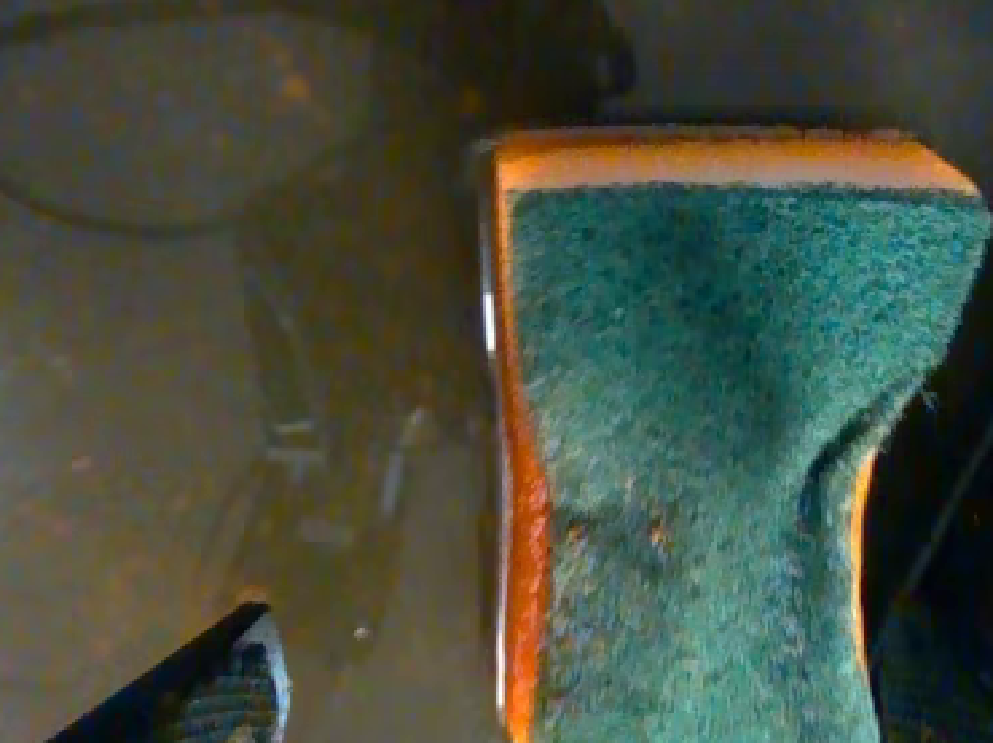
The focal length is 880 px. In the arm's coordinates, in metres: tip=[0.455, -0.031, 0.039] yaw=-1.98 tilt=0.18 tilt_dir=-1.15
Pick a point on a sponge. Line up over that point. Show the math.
Sponge: at (709, 446)
Spot straight below the gripper: (569, 570)
Gap right in the picture ~ 0.017 m
Gap up in the picture ~ 0.016 m
Picture right, in the arm's axes = (cos(yaw), sin(yaw)) = (cos(-1.98), sin(-1.98)) = (-0.398, -0.917)
Picture up, in the arm's axes = (-sin(yaw), cos(yaw)) = (0.917, -0.398)
Move = gap right * picture right + gap up * picture up = 0.017 * (-0.398, -0.917) + 0.016 * (0.917, -0.398) = (0.008, -0.022) m
Target = tip + move = (0.455, -0.031) + (0.008, -0.022) = (0.463, -0.053) m
Distance to move = sqrt(0.008**2 + (-0.022)**2) = 0.023 m
Already lined up (within 0.02 m)? 0.023 >= 0.02, so no
